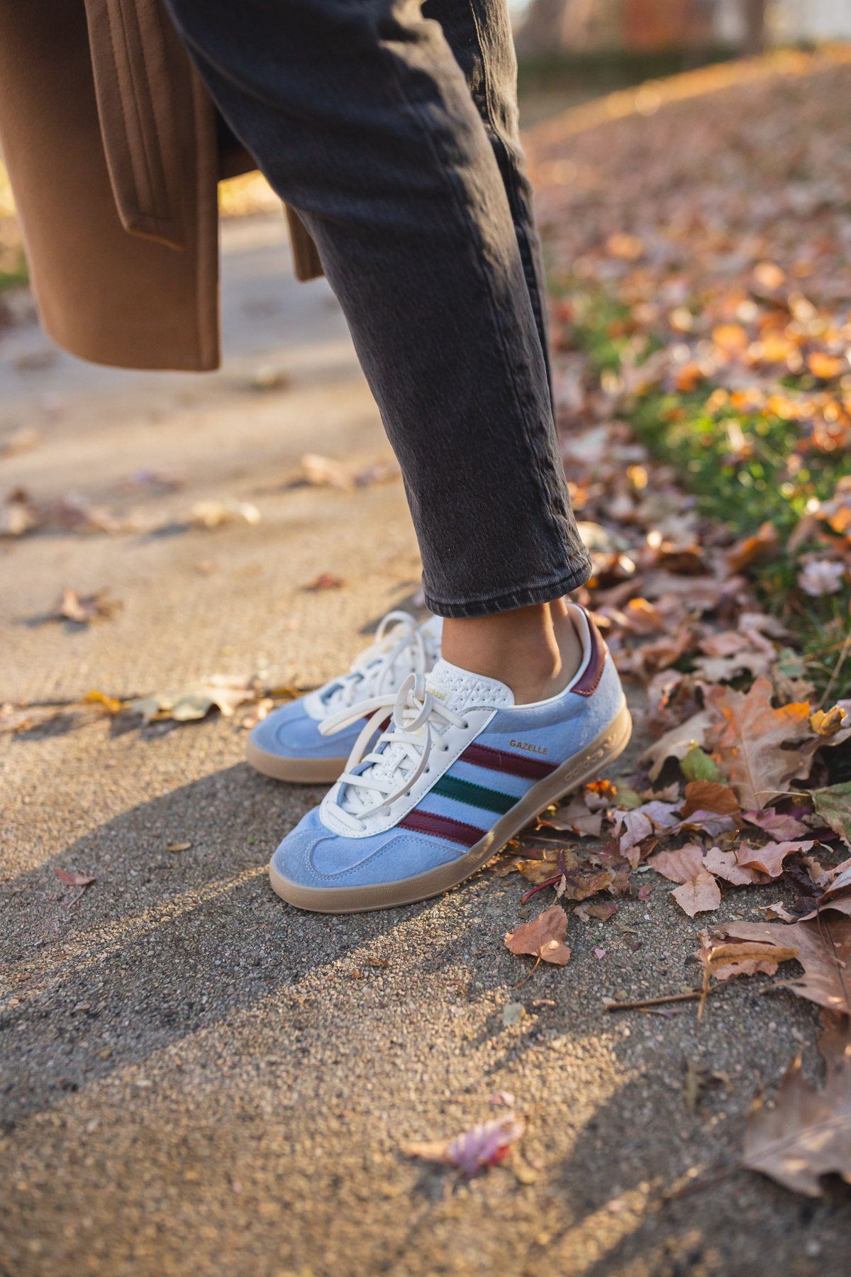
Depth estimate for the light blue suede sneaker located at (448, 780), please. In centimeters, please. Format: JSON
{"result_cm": 72.3}
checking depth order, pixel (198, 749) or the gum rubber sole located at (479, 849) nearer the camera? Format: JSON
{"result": "gum rubber sole located at (479, 849)"}
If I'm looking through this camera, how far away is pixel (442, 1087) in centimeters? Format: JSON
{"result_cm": 59.9}
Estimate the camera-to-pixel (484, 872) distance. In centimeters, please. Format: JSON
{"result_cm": 74.1}
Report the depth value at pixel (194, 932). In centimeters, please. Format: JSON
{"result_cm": 70.3}
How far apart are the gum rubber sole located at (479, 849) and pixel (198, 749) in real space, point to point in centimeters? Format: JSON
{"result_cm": 26.4}
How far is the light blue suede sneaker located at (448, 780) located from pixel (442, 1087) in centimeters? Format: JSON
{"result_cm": 18.9}
